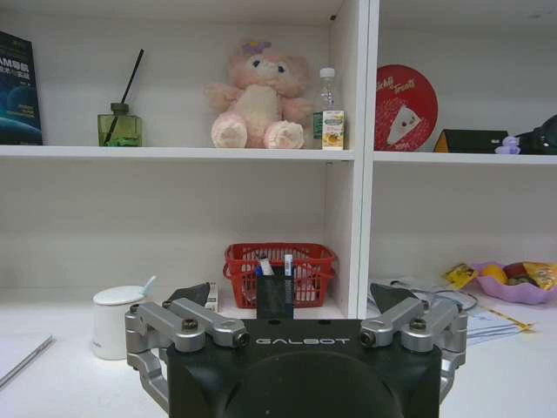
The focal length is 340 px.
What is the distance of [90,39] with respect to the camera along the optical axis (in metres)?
0.81

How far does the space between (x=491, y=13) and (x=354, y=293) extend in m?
0.70

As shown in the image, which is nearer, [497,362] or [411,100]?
[497,362]

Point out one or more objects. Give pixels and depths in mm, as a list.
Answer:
- holder (273, 297): 641 mm

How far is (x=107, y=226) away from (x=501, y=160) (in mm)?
914

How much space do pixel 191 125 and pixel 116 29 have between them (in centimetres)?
28.5

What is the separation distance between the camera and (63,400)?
444 millimetres

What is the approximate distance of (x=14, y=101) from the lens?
2.474ft

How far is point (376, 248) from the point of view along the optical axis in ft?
3.04

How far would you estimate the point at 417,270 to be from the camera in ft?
3.09

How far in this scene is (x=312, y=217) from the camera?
0.91 m

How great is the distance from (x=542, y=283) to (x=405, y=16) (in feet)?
2.31

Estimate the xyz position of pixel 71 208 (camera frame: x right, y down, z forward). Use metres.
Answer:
(-0.512, -0.008, 0.856)

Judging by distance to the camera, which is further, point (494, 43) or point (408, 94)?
point (494, 43)

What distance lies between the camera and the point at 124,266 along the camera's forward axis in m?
0.88

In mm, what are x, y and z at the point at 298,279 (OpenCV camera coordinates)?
(52, 148, 741)

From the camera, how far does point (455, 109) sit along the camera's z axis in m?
0.90

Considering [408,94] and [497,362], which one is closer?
[497,362]
